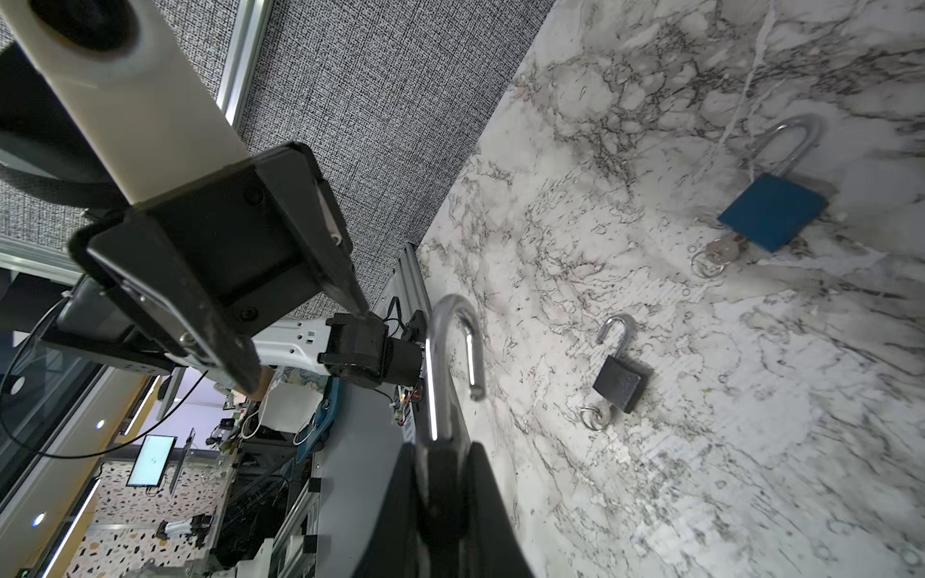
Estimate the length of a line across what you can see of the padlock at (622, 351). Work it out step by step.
Actual size ≈ 6.7 cm
Edge pixels: (618, 407), (625, 314)
Apparent size = √((625 − 618)² + (407 − 314)²) = 93 px
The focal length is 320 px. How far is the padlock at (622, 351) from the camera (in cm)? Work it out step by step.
Distance from the camera = focal length × actual size ÷ apparent size = 320 × 6.7 ÷ 93 = 23.1 cm
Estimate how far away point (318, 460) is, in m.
0.817
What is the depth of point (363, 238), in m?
0.724
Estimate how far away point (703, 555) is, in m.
0.182
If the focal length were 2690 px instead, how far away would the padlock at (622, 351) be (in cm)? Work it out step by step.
Distance from the camera = focal length × actual size ÷ apparent size = 2690 × 6.7 ÷ 93 = 193.8 cm
